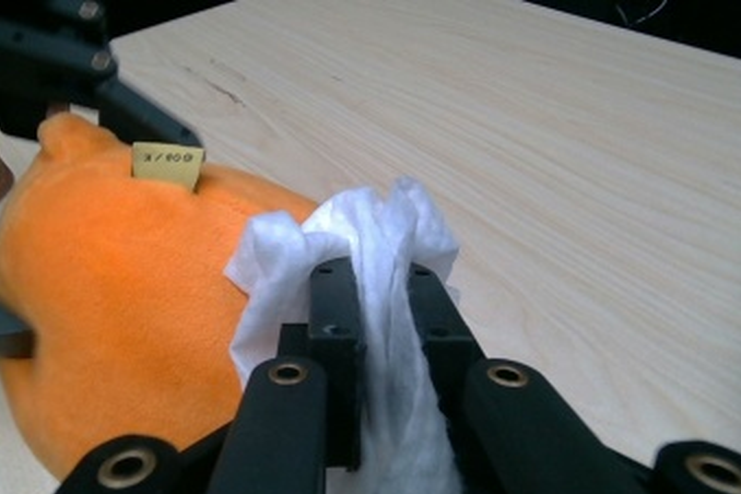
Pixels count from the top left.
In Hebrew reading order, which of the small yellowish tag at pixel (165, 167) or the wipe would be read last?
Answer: the small yellowish tag
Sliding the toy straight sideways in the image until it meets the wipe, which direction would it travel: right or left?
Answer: right
